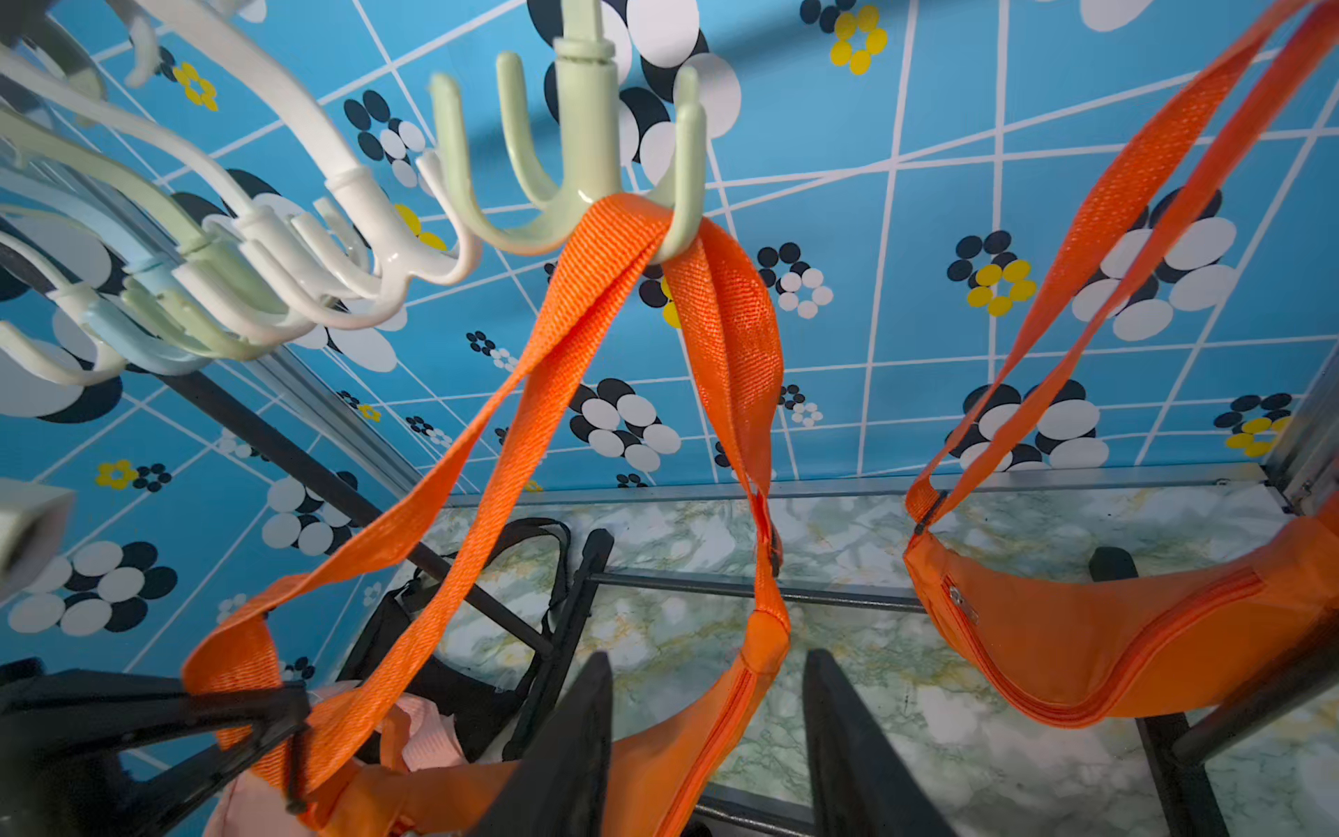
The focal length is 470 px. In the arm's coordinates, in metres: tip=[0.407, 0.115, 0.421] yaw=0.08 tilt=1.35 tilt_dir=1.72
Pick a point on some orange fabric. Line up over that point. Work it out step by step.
Orange fabric: at (1141, 646)
Spot straight below the gripper: below the picture
Offset right in the picture ≈ 0.192 m
Offset up in the picture ≈ 0.083 m
Picture right, in the arm's axes = (cos(yaw), sin(yaw)) = (cos(0.08), sin(0.08)) = (0.997, 0.080)
Picture up, in the arm's axes = (-sin(yaw), cos(yaw)) = (-0.080, 0.997)
Move = offset right * picture right + offset up * picture up = 0.192 * (0.997, 0.080) + 0.083 * (-0.080, 0.997) = (0.185, 0.098) m
Goal = tip + move = (0.407, 0.115) + (0.185, 0.098) = (0.592, 0.213) m
Length of the move = sqrt(0.185^2 + 0.098^2) = 0.209 m
Lined up before moving (within 0.02 m)? 0.209 >= 0.02, so no
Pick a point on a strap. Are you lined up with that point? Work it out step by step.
Strap: at (1155, 152)
Spot straight below the gripper: below the picture
Offset right in the picture ≈ 0.141 m
Offset up in the picture ≈ 0.101 m
Picture right, in the arm's axes = (cos(yaw), sin(yaw)) = (cos(0.08), sin(0.08)) = (0.997, 0.080)
Picture up, in the arm's axes = (-sin(yaw), cos(yaw)) = (-0.080, 0.997)
Move = offset right * picture right + offset up * picture up = 0.141 * (0.997, 0.080) + 0.101 * (-0.080, 0.997) = (0.132, 0.112) m
Goal = tip + move = (0.407, 0.115) + (0.132, 0.112) = (0.539, 0.227) m
Length of the move = sqrt(0.132^2 + 0.112^2) = 0.173 m
Lined up (within 0.02 m)? 0.173 >= 0.02, so no
